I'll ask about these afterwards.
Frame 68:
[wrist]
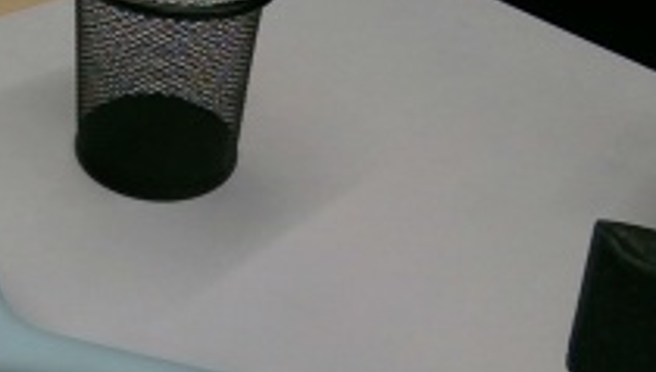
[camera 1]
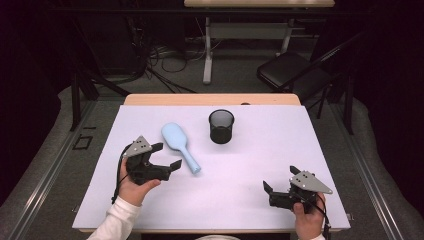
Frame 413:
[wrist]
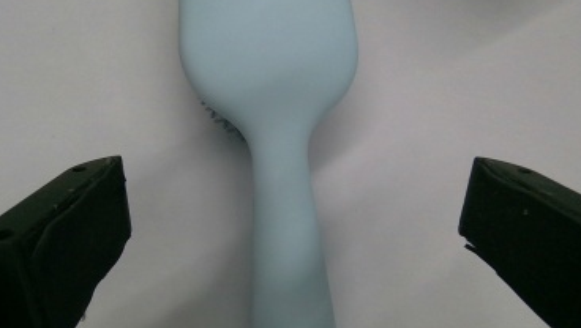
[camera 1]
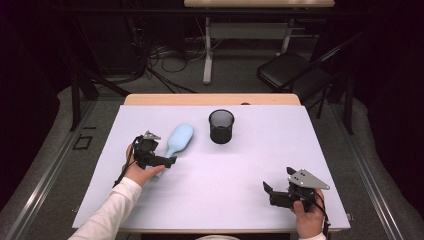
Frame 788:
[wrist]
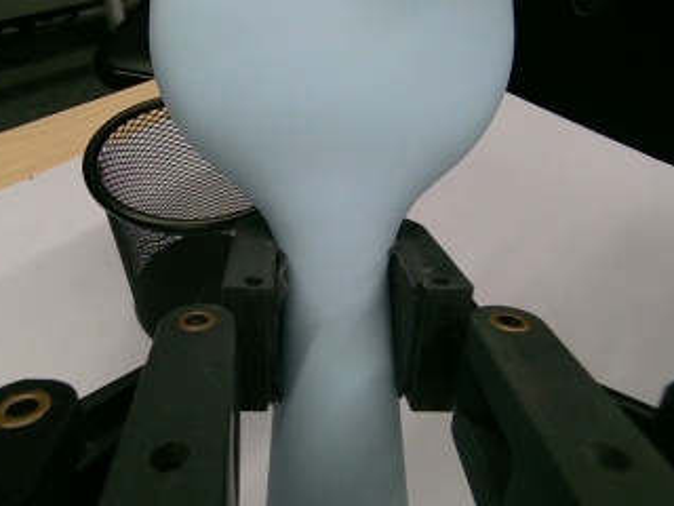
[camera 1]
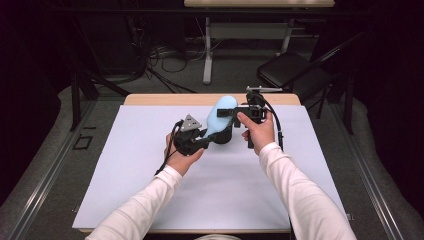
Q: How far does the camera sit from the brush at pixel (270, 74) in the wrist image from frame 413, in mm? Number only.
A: 128
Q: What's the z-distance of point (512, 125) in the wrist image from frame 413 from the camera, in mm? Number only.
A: 178
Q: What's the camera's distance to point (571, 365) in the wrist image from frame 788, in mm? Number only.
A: 67
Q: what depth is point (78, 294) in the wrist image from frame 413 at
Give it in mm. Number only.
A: 68
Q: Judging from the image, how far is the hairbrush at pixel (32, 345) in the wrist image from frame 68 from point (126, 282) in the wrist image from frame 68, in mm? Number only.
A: 69
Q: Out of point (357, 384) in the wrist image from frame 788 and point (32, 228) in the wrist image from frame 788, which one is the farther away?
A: point (32, 228) in the wrist image from frame 788
